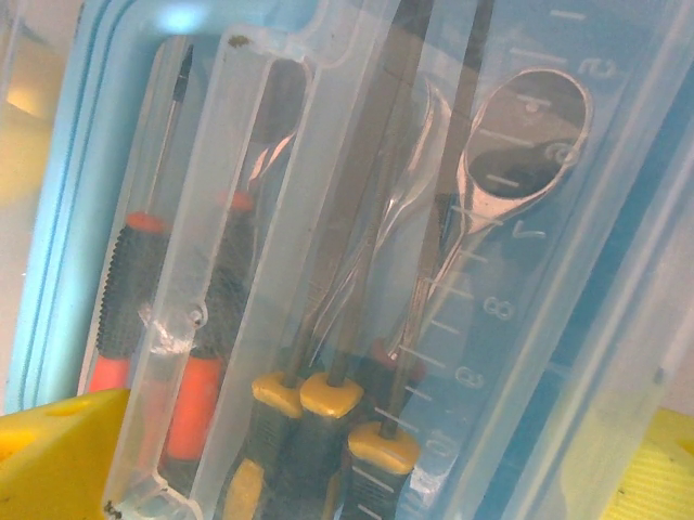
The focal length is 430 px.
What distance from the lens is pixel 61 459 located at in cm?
6.8

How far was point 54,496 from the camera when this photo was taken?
67 millimetres

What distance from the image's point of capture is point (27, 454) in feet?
0.211

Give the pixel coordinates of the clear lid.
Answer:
(542, 271)

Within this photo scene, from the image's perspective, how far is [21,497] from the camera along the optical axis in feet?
0.198
